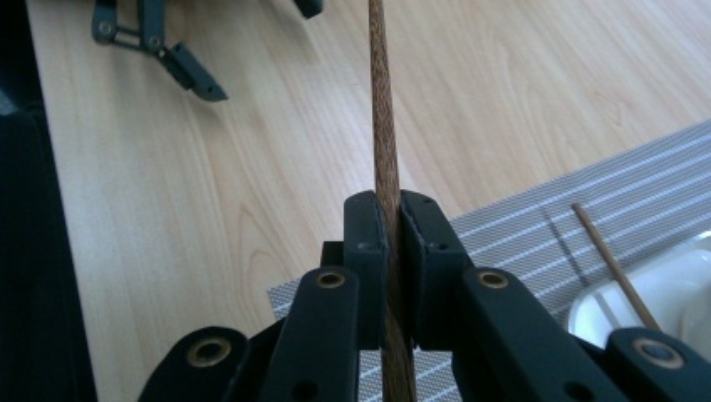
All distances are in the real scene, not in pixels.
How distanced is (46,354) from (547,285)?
0.311m

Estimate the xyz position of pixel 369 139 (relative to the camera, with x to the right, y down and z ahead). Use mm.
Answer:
(11, -42, 254)

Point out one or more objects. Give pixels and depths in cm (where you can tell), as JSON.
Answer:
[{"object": "thin brown wooden chopstick", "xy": [383, 109]}, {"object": "white bowl", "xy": [671, 290], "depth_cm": 23.0}]

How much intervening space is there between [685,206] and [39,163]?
1.550 feet

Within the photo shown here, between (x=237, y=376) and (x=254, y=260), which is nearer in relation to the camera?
(x=237, y=376)

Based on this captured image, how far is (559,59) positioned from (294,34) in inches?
8.45

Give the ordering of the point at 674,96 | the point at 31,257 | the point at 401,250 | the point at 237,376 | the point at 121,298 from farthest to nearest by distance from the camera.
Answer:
the point at 674,96 > the point at 31,257 > the point at 121,298 > the point at 401,250 > the point at 237,376

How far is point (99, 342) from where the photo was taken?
0.195 m

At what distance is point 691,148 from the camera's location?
275mm

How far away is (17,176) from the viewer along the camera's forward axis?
26.0cm

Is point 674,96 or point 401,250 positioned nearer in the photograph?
point 401,250

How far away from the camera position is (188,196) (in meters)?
0.228

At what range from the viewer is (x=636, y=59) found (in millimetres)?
303

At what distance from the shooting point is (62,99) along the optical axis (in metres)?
0.245

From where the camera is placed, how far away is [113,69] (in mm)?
257

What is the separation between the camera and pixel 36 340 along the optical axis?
21.9 centimetres

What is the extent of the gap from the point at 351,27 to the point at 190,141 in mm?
152

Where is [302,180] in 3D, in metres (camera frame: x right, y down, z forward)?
(-0.034, -0.013, 0.239)
